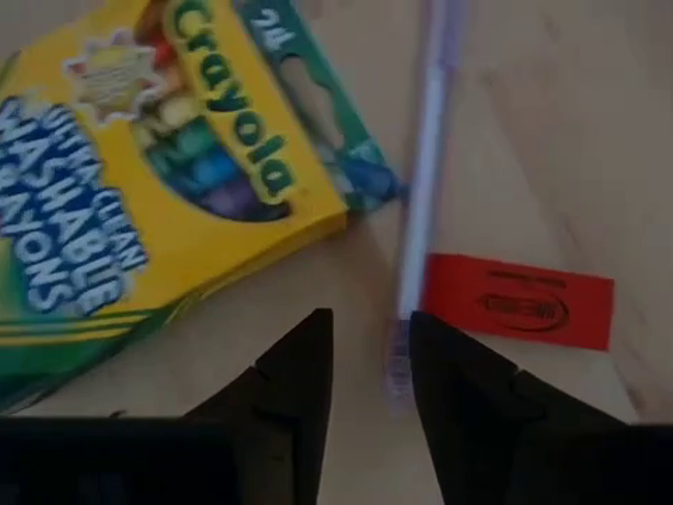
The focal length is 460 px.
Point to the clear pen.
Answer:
[419,167]

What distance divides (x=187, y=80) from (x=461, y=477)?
99 millimetres

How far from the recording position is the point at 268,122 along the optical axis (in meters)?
0.101

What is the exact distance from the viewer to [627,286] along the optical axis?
0.399 ft

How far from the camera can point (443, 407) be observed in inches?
3.23

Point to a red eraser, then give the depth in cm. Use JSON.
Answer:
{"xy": [519, 298], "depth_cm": 12.0}

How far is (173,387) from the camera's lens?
118mm

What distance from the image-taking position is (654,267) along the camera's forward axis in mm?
122

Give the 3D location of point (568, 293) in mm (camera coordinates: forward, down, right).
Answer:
(120, 11, 62)

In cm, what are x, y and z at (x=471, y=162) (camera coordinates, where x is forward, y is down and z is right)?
(12.4, -2.5, 3.7)

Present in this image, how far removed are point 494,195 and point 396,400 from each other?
0.200 feet

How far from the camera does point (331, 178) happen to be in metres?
0.099

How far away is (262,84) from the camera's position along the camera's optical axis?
102 millimetres

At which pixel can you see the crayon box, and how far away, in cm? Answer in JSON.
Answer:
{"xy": [96, 197], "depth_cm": 10.4}

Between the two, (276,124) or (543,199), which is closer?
(276,124)

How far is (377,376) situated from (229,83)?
81 mm

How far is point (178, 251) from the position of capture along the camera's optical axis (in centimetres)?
10.1

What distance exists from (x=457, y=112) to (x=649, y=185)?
5.6cm

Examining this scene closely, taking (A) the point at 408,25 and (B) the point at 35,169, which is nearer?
(B) the point at 35,169

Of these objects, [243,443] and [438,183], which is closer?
[243,443]
